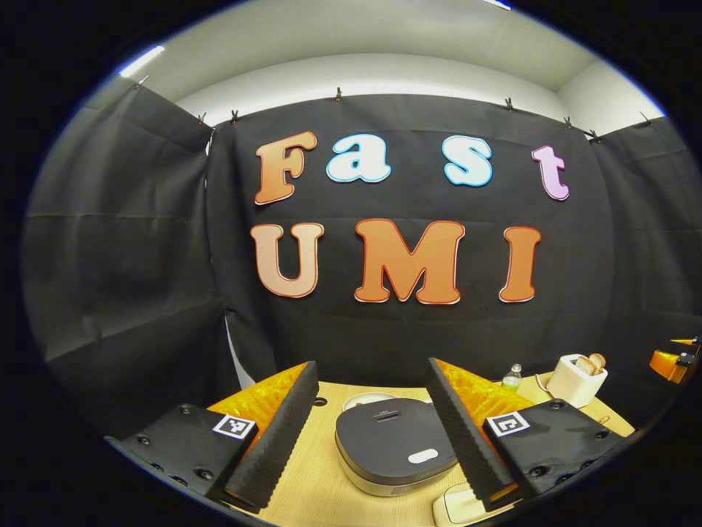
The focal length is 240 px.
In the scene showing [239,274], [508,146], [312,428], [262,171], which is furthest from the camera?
[239,274]

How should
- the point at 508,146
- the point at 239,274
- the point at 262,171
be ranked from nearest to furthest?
the point at 508,146 → the point at 262,171 → the point at 239,274

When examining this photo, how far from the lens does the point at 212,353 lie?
858 millimetres

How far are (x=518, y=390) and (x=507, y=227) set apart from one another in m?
0.69

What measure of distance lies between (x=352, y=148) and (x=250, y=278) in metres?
0.76

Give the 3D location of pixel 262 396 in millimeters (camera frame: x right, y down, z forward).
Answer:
(-47, 78, 97)

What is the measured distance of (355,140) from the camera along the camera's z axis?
30.54 inches

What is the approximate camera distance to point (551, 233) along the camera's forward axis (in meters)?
0.60

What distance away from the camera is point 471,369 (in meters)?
0.73

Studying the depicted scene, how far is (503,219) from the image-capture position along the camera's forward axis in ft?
2.17

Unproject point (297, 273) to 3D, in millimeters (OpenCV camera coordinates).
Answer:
(-209, 43, 888)

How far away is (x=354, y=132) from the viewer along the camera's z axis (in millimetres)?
775

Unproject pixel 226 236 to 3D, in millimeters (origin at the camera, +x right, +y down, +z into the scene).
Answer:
(-566, -141, 948)

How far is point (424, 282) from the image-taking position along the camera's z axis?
0.75m

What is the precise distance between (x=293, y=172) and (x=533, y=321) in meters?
1.14

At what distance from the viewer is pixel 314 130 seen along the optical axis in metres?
0.81

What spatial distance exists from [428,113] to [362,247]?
653mm

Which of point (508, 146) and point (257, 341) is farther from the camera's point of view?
point (257, 341)

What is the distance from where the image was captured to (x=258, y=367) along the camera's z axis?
103.8 centimetres

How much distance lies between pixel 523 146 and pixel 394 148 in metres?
0.51

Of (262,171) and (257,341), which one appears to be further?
(257,341)

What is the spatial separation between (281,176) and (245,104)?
0.65 m
